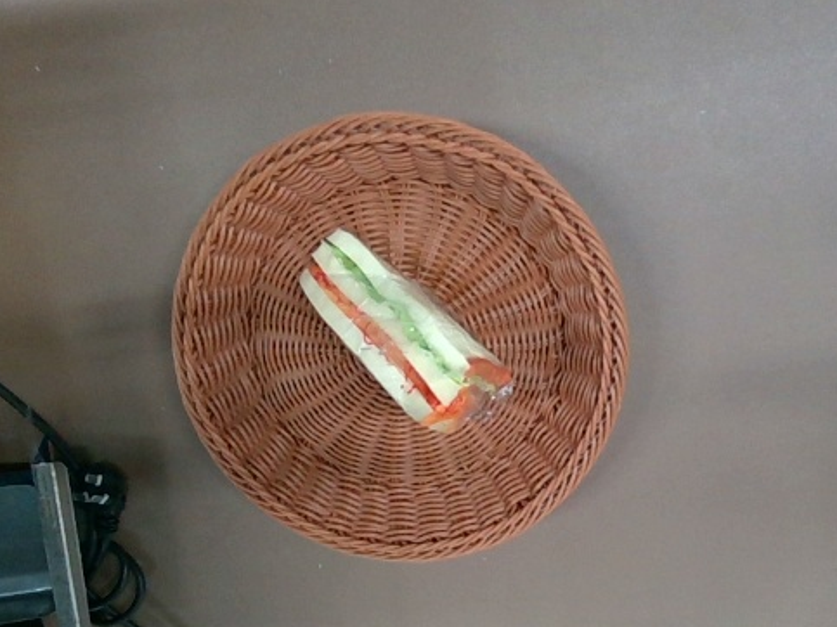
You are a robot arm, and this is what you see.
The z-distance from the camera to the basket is 47.5 centimetres.
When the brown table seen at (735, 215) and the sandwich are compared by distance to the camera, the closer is the sandwich.
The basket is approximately 29.2 centimetres in width.
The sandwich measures 5.5 centimetres across.
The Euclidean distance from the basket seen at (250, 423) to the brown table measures 36.1 centimetres.
